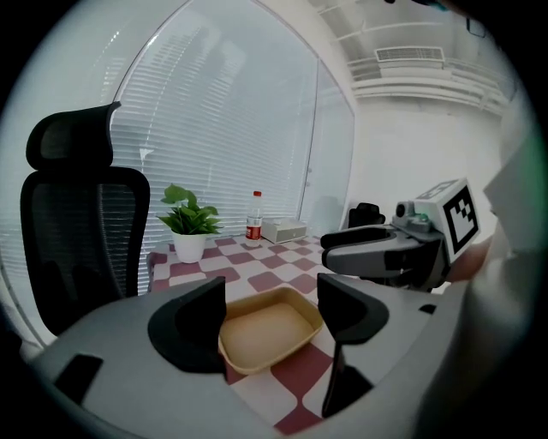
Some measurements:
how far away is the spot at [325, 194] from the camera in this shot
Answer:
around 117.8 centimetres
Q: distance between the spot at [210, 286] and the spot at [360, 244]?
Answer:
around 12.0 centimetres
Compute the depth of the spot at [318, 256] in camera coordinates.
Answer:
around 50.4 centimetres
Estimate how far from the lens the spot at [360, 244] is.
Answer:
around 9.9 centimetres
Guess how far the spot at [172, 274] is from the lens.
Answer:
around 26.0 centimetres
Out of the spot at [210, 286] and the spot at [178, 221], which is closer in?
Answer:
the spot at [210, 286]
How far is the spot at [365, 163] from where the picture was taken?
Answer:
around 158.4 centimetres
